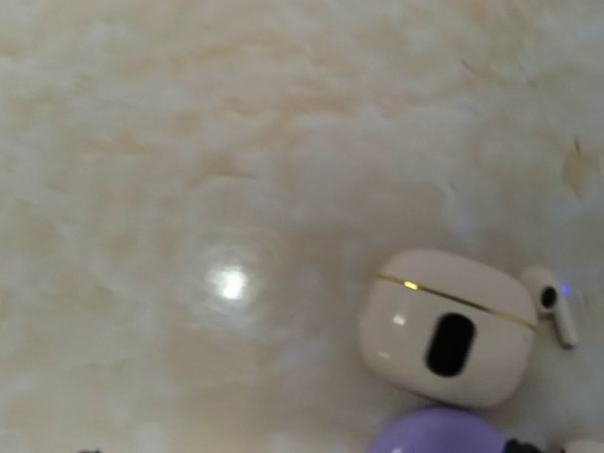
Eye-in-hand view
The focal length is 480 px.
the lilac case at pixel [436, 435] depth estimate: 13.6 cm
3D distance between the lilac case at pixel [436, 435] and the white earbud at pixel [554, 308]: 5.6 cm
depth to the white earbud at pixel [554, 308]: 14.4 cm
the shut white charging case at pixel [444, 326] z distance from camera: 13.6 cm
